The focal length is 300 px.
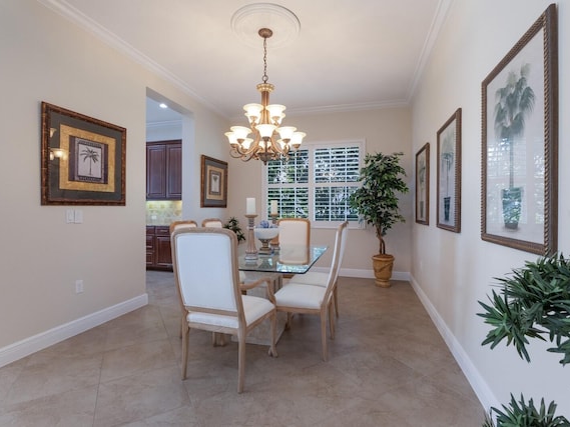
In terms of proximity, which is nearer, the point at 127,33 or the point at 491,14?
the point at 491,14

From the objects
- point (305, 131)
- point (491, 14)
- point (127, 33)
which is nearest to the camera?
point (491, 14)

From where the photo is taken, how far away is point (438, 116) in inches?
119

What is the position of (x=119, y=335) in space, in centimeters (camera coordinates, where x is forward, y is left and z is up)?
(276, 152, -112)

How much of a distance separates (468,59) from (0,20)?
3.40m

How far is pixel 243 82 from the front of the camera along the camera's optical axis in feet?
13.5

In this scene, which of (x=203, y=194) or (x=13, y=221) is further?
(x=203, y=194)

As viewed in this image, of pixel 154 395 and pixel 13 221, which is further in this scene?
pixel 13 221

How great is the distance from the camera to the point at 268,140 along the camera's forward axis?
2799 mm

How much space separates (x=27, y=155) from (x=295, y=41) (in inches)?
102

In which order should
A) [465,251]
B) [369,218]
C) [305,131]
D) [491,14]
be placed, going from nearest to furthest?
1. [491,14]
2. [465,251]
3. [369,218]
4. [305,131]

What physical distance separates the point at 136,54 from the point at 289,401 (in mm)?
3716

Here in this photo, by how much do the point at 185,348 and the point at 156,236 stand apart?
398 centimetres

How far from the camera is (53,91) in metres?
2.56

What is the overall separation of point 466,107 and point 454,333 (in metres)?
1.76

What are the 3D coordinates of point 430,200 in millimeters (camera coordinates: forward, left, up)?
(3351, -1627, 146)

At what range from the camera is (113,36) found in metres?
3.04

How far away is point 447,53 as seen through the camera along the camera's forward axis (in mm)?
2658

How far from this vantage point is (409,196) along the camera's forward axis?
15.8 ft

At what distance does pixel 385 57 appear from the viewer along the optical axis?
343 cm

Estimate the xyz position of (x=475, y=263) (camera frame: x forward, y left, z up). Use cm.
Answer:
(198, -126, -33)

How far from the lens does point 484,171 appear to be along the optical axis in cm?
180

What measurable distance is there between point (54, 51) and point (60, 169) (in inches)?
39.6
